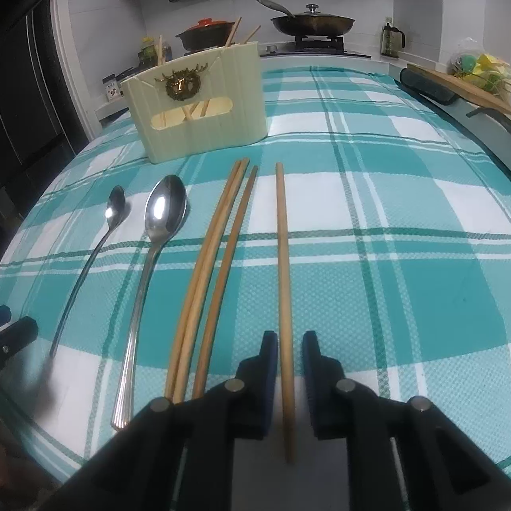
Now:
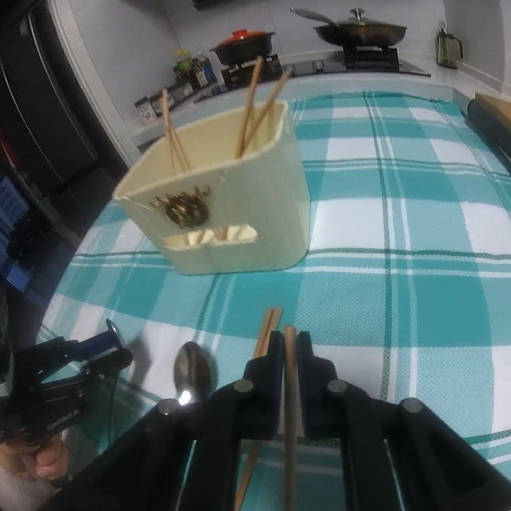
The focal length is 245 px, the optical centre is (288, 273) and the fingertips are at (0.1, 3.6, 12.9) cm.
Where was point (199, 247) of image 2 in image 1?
[181, 124]
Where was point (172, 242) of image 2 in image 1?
[159, 122]
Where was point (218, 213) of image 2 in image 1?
[207, 86]
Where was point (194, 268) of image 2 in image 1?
[170, 150]
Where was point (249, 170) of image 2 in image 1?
[239, 54]
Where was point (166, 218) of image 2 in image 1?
[162, 94]
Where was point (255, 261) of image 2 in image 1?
[225, 135]
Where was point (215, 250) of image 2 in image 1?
[195, 124]
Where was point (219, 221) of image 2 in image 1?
[206, 93]
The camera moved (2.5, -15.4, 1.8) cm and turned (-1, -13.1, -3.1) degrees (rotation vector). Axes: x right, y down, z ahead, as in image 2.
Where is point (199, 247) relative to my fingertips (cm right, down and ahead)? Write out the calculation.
In image 1: (181, 124)
Lens distortion: too large to triangulate
Depth by eye ≈ 22.0 cm
Right of the camera ≈ -8.4 cm
Down from the camera ≈ -2.4 cm
Offset = (right, down, depth) - fingertips = (-8.4, -2.4, 22.0) - (0.1, 3.6, 12.9) = (-8.5, -6.0, 9.1) cm
Between the fingers? no
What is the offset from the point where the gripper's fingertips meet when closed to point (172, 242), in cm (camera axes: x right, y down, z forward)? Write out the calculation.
In image 1: (159, 122)
Lens distortion: too large to triangulate
Depth by eye ≈ 21.9 cm
Right of the camera ≈ -11.3 cm
Down from the camera ≈ -3.0 cm
Offset = (right, down, depth) - fingertips = (-11.3, -3.0, 21.9) - (0.1, 3.6, 12.9) = (-11.4, -6.6, 9.0) cm
Between the fingers? no
